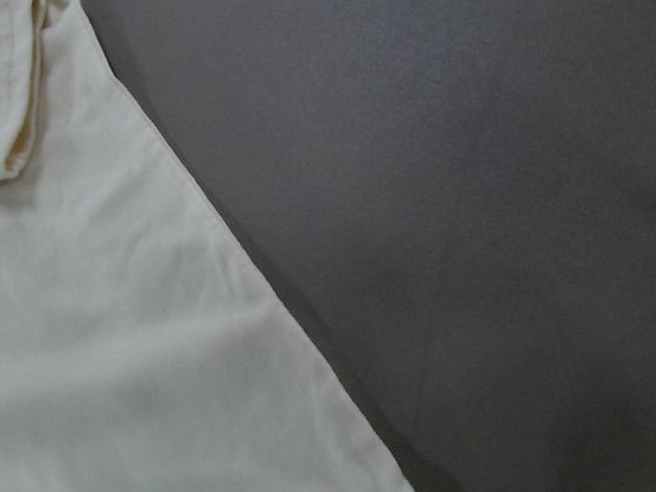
[request] I'm trying to tell which is farther from the camera, the spot at pixel (x=38, y=295) or the spot at pixel (x=462, y=125).
[reply] spot at pixel (x=38, y=295)
[request] is the spot at pixel (x=517, y=172) more distant from the lens than the spot at pixel (x=186, y=132)
(yes/no)
[reply] No
[request] Give the depth of the spot at pixel (x=234, y=272) relative to the camera. Measure in millimeters. Number only.
[reply] 192
[request] What distance is the spot at pixel (x=229, y=259) from the camera at (millimeters)? Number only.
[reply] 193
[request] How far does the spot at pixel (x=462, y=125) sit from the spot at pixel (x=214, y=181) (millimeters)? Number only.
[reply] 90
[request] Determine the distance from the spot at pixel (x=517, y=172) to the spot at pixel (x=186, y=132). Measure in millimeters. Number only.
[reply] 121
[request] Say how far the spot at pixel (x=234, y=272) is from the spot at pixel (x=229, y=259). Measure in millimeters. Number only.
[reply] 5
